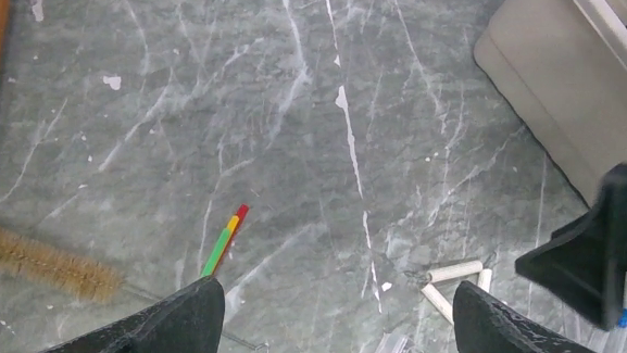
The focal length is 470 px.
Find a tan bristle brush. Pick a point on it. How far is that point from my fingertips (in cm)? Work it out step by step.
Where the fingertips would meet: pixel (337, 287), depth ≈ 14.9 cm
Tan bristle brush: pixel (28, 260), depth ≈ 28.9 cm
Forward = object depth - fingertip depth = 28.9 - 14.9 = 14.0 cm
Right of the fingertips ≈ -19.8 cm
Down from the fingertips ≈ 0.0 cm
Straight-line distance = √(forward² + right² + down²) = √(14.0² + (-19.8)² + 0.0²) = 24.2 cm
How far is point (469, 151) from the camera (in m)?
0.437
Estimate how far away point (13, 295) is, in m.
0.298
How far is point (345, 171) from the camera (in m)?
0.392
